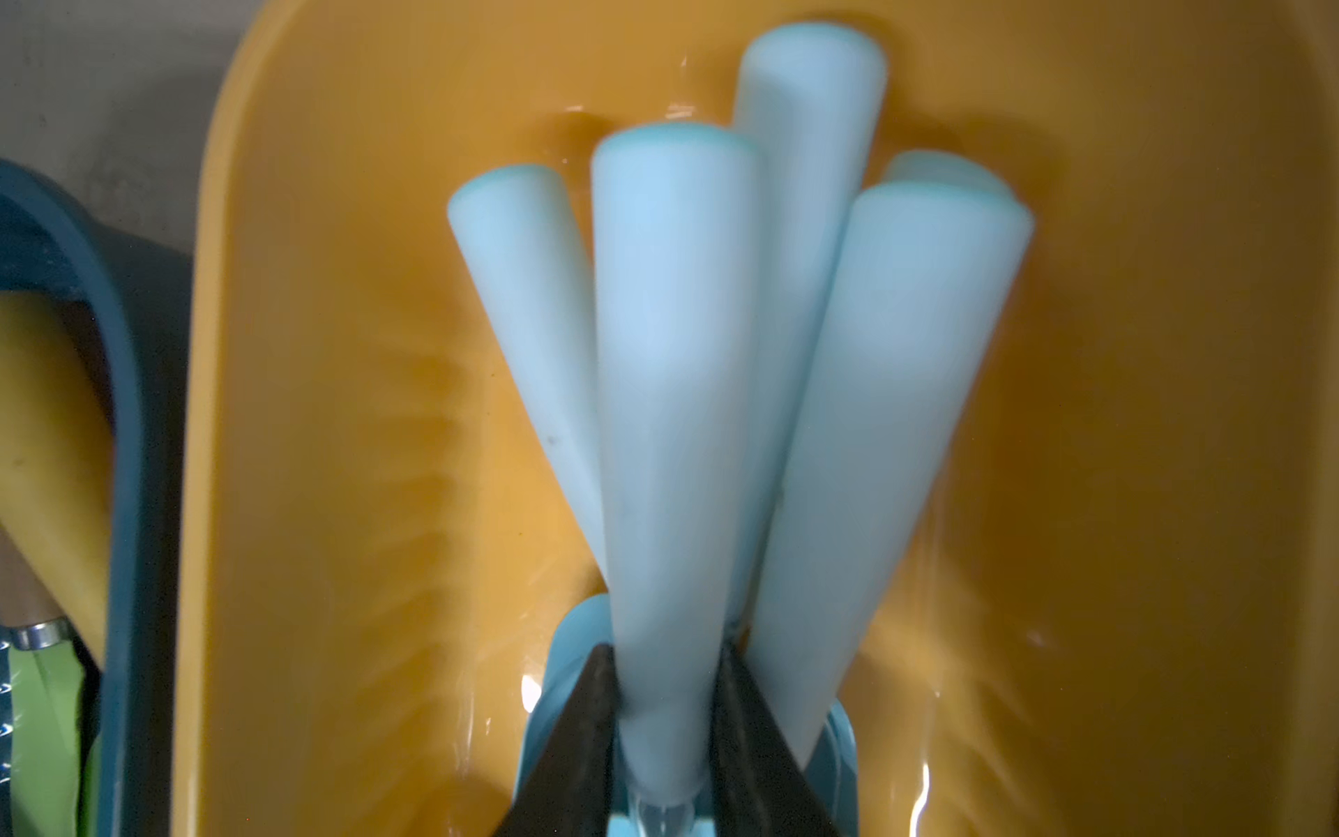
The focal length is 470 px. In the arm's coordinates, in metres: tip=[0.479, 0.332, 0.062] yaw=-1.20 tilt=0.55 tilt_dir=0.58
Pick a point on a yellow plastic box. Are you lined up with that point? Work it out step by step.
Yellow plastic box: pixel (326, 434)
Spot straight below the gripper: (664, 683)
Gap right in the picture ~ -0.070 m
Gap up in the picture ~ 0.046 m
Picture right, in the arm's axes = (cos(yaw), sin(yaw)) = (cos(-1.20), sin(-1.20)) = (0.362, -0.932)
Picture up, in the arm's axes = (-sin(yaw), cos(yaw)) = (0.932, 0.362)
Move = gap right * picture right + gap up * picture up = -0.070 * (0.362, -0.932) + 0.046 * (0.932, 0.362) = (0.018, 0.082) m
Goal = tip + move = (0.479, 0.332) + (0.018, 0.082) = (0.497, 0.414) m
Length of the move = sqrt(0.018**2 + 0.082**2) = 0.084 m
Lined up (within 0.02 m)? 0.084 >= 0.02, so no
